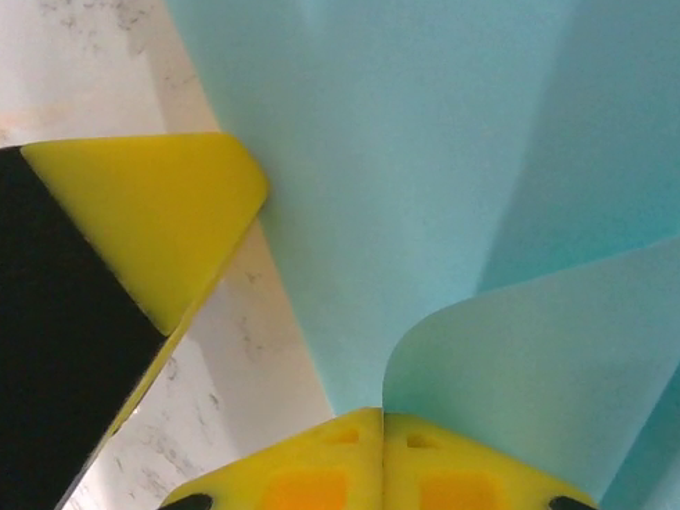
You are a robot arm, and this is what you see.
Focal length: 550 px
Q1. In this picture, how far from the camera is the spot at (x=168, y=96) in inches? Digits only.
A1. 5.4

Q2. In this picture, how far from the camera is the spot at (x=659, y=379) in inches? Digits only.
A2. 2.6

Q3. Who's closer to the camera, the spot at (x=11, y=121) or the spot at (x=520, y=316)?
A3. spot at (x=520, y=316)

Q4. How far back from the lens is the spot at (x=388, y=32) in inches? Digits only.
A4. 3.2

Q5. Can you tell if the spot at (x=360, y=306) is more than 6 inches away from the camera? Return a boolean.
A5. false

